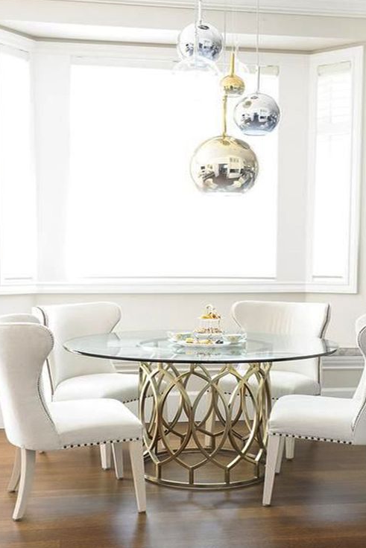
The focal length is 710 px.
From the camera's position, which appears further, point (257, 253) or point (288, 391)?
point (257, 253)

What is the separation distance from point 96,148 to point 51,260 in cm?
87

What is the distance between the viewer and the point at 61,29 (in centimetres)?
482

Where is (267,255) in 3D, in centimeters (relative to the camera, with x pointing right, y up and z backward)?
(63, 14, -536)

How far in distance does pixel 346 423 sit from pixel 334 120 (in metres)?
2.73

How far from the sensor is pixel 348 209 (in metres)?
5.17

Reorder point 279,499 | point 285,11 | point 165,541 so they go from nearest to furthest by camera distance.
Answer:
point 165,541, point 279,499, point 285,11

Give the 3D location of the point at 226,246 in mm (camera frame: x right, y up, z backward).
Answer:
(328, 203, -5320)

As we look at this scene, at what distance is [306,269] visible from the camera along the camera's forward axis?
17.5 ft

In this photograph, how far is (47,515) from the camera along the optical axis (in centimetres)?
313

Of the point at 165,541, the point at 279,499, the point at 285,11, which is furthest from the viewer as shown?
the point at 285,11

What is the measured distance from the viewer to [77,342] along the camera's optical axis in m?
3.68

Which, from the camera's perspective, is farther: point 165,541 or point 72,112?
point 72,112

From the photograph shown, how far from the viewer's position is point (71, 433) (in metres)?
3.05

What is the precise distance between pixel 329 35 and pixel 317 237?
4.67 feet

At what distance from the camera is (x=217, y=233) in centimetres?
531

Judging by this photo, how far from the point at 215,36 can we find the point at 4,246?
2.28 meters

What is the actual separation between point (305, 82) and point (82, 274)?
217 centimetres

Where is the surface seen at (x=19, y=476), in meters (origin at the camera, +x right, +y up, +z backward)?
(-0.80, -0.98, -3.43)

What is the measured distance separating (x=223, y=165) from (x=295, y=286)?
2375 millimetres

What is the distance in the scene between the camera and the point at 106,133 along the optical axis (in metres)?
5.17

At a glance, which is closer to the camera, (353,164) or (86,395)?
(86,395)

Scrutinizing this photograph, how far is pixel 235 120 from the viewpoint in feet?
10.8
